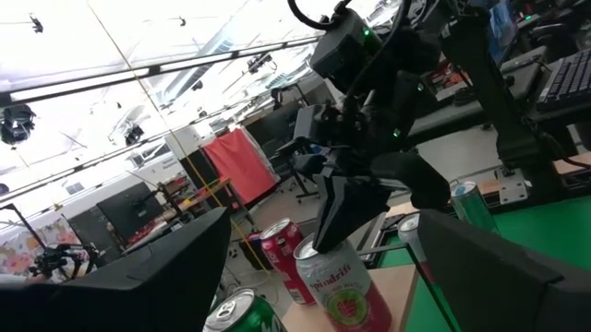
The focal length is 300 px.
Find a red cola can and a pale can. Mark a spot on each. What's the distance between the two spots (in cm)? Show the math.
Red cola can: at (282, 236), depth ≈ 42.4 cm
Pale can: at (333, 272), depth ≈ 29.6 cm
Gap in the image plane ≈ 5.9 cm
Depth gap = 42.4 - 29.6 = 12.8 cm
Distance = sqrt(gap in the image plane^2 + depth gap^2) = sqrt(5.9^2 + 12.8^2) = 14.1 cm
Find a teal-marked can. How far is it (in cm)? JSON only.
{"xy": [468, 203], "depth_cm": 52.5}
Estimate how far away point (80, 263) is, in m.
2.843
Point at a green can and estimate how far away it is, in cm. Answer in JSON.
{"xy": [245, 314], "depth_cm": 26.8}
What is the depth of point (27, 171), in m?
3.796
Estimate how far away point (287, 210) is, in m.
4.487
